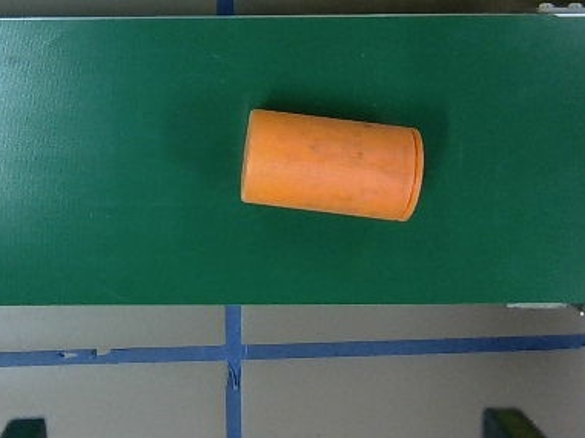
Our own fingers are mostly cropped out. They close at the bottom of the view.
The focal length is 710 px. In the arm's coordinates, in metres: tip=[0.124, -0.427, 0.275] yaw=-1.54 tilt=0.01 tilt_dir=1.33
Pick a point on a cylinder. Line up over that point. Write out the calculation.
Cylinder: at (307, 163)
Where the gripper would land: (236, 239)
Error right in the picture ≈ 0.034 m
Error up in the picture ≈ 0.042 m
Picture right, in the arm's axes = (cos(yaw), sin(yaw)) = (cos(-1.54), sin(-1.54)) = (0.031, -1.000)
Picture up, in the arm's axes = (-sin(yaw), cos(yaw)) = (1.000, 0.031)
Move = error right * picture right + error up * picture up = 0.034 * (0.031, -1.000) + 0.042 * (1.000, 0.031) = (0.043, -0.033) m
Goal = tip + move = (0.124, -0.427) + (0.043, -0.033) = (0.167, -0.460) m
Length of the move = sqrt(0.043^2 + (-0.033)^2) = 0.054 m
Lined up before the move (within 0.02 m)? 0.054 >= 0.02, so no
